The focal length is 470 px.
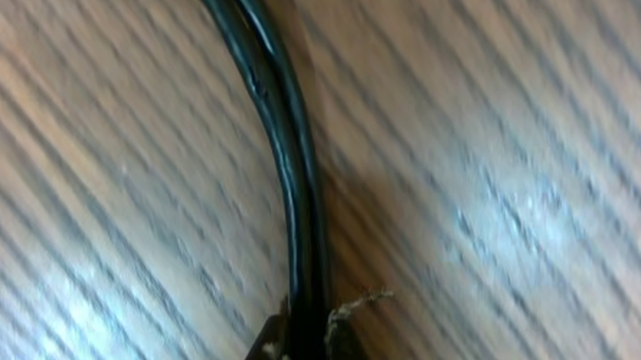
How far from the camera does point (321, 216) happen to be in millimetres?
91

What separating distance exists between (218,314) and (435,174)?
53 millimetres

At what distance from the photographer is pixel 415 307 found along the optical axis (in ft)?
0.31

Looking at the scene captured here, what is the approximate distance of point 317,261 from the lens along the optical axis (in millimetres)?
92

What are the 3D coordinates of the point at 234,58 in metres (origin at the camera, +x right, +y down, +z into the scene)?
(-0.016, -0.023, 0.087)

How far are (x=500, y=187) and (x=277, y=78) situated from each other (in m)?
0.05

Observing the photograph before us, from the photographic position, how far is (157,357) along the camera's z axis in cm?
10.0

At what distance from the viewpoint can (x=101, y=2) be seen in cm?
8.7

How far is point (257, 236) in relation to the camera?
94mm

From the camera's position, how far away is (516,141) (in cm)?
8.9

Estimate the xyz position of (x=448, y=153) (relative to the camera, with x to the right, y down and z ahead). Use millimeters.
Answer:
(25, -5, 90)

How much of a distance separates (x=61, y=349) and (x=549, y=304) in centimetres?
10.3

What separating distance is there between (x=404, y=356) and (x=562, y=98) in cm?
6.0

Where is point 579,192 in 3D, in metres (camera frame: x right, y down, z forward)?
(0.050, 0.002, 0.091)

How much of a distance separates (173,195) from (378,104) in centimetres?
4.4

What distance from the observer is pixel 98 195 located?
9.4 centimetres

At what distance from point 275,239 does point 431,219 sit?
31 mm

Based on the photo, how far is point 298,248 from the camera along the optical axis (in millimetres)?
91
